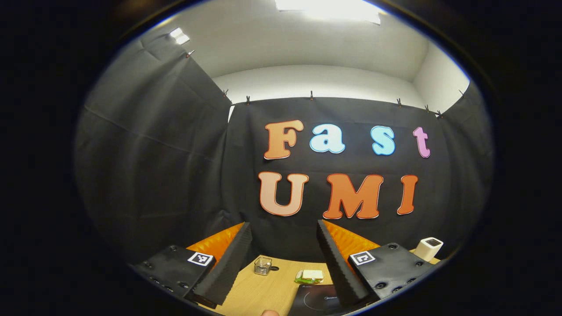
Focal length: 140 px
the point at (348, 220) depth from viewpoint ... 70.8 centimeters
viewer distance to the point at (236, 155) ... 99.3 centimeters
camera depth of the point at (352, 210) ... 70.6 centimeters
